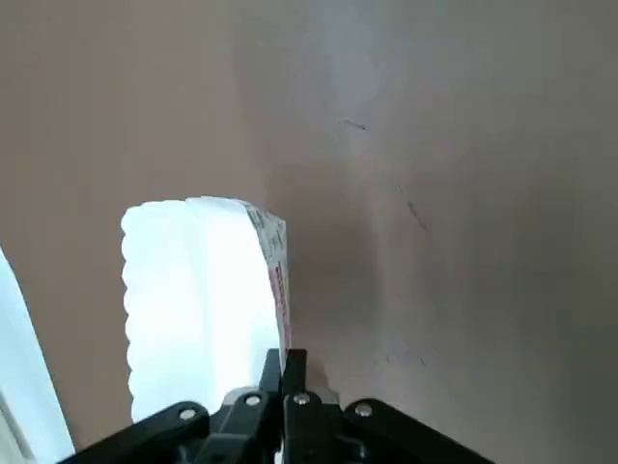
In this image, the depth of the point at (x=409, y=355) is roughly 31 centimeters.
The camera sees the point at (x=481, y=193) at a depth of 26 centimeters.
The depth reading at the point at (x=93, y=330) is 39 centimeters.
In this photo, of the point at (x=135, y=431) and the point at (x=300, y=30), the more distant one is the point at (x=300, y=30).
